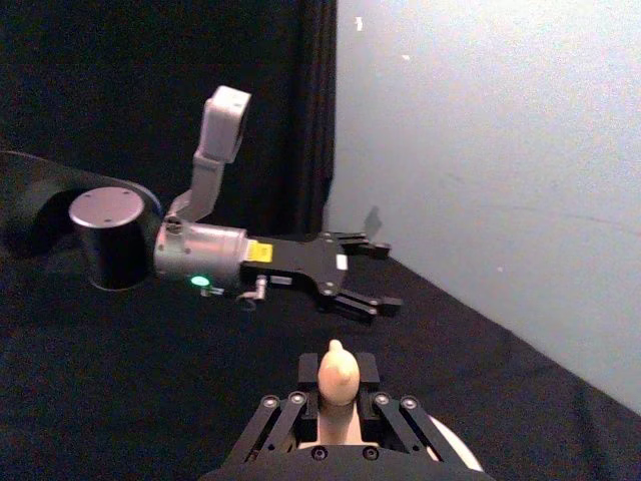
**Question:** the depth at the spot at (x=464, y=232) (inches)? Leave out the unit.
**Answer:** 24.0

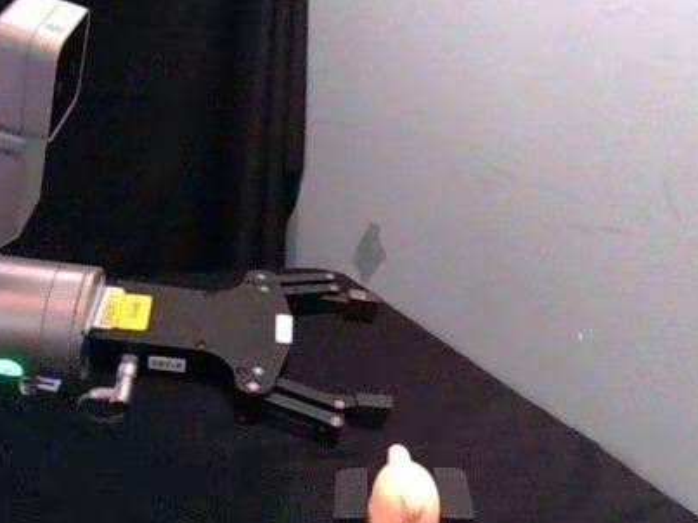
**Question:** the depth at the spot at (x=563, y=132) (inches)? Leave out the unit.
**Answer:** 21.5

